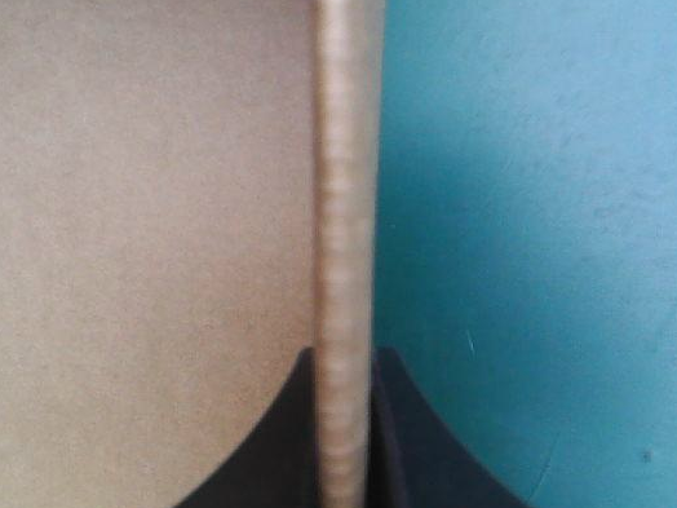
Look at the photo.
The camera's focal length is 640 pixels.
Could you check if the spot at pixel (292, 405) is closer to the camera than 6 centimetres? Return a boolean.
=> False
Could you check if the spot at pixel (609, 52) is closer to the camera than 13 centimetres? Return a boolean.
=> False
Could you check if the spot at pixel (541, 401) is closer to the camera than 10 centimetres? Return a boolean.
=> False
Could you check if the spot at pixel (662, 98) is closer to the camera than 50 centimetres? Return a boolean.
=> True
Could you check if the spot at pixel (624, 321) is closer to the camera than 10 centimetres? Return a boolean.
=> False
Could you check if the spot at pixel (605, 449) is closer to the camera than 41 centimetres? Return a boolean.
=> True
